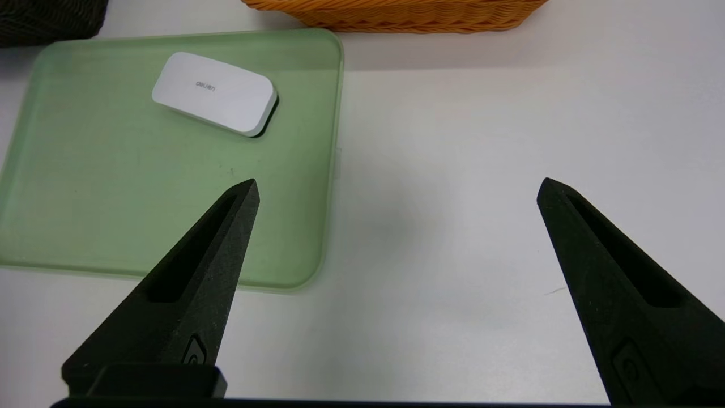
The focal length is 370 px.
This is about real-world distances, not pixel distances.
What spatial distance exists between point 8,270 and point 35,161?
0.123m

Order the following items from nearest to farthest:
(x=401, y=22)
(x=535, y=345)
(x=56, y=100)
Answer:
1. (x=535, y=345)
2. (x=401, y=22)
3. (x=56, y=100)

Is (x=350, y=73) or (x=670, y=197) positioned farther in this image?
(x=350, y=73)

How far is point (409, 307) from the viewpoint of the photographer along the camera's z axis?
31.5 centimetres

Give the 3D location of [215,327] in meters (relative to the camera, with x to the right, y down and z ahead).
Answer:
(-0.035, 0.028, 0.086)

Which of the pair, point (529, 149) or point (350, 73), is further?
point (350, 73)

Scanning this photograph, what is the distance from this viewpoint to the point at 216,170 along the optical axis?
1.227ft

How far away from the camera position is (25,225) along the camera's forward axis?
398 millimetres

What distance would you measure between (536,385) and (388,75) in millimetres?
305

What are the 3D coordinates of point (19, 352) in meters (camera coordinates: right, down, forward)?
(-0.346, 0.146, 0.366)

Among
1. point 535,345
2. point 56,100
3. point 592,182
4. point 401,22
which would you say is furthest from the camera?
point 56,100

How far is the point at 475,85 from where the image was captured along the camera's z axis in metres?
0.352

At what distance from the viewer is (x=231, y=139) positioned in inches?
14.95

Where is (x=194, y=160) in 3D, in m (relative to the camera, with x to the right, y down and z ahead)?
(-0.178, -0.048, 0.381)

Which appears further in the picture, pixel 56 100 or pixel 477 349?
pixel 56 100

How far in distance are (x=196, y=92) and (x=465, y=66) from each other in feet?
0.875

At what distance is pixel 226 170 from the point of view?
372mm

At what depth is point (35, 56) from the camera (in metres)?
0.459

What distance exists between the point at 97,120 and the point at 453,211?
0.407 metres

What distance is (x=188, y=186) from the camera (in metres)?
0.375

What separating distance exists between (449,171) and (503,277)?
4.09 inches

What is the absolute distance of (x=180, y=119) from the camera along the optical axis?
1.298 ft

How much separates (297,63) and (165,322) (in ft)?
1.195
